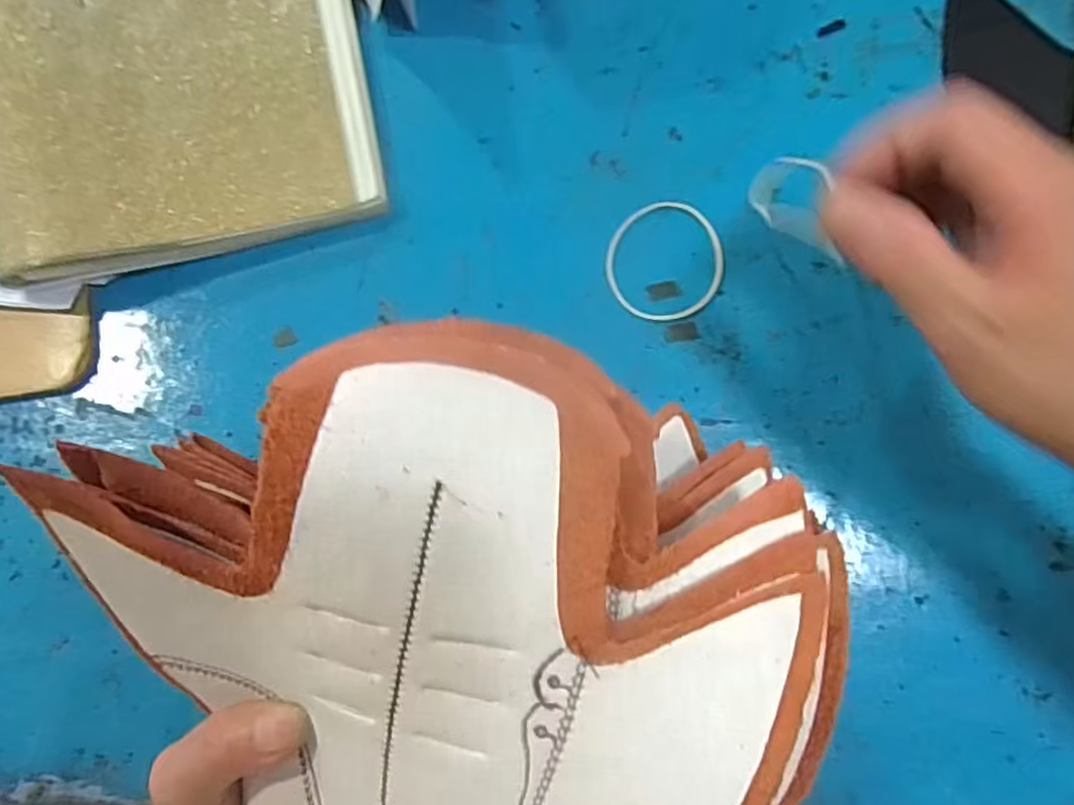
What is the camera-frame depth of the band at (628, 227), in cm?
30.9
